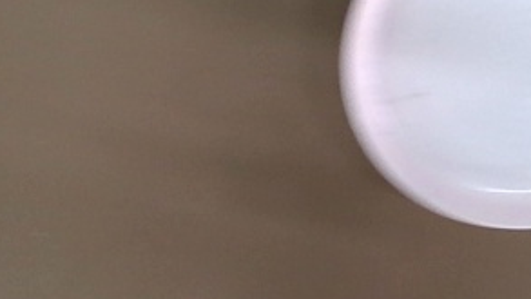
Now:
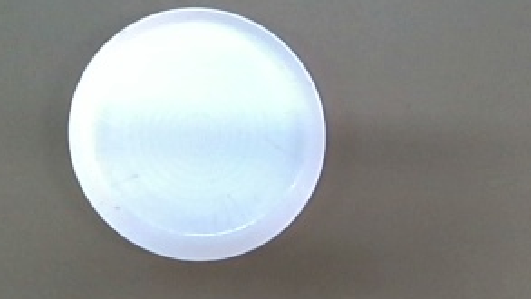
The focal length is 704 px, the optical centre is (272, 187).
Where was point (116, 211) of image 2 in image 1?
[384, 137]
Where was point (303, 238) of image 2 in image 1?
out of view
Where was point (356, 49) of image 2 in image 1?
out of view
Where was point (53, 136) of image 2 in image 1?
[320, 18]
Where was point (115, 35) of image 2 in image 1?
out of view
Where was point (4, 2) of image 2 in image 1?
out of view
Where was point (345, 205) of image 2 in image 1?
out of view
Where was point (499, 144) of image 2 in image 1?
out of view
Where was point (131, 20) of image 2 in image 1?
out of view
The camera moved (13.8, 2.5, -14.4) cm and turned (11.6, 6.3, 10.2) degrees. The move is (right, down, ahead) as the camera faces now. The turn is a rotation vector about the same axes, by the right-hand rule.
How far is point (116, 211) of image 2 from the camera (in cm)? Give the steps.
Match in image 1: (384, 137)
Lens distortion: small
Without the rotation = (384, 137) rotated by (-11.6, -6.3, -10.2) degrees = (308, 267)
Shift in x = 308 − 116 = 192 px
Pixels from centre = 308 − 272 = 36 px
Depth = (focal length × move right − pixels from centre × move ahead) / shift = (704 × 13.8 − 36 × (-14.4)) / 192 = (9715.2 − (-518.4)) / 192 = 10233.6 / 192 = 53.3 cm
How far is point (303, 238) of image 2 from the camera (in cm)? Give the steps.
Match in image 1: out of view, so can't triangulate
Estimated depth ≈ 54.7 cm
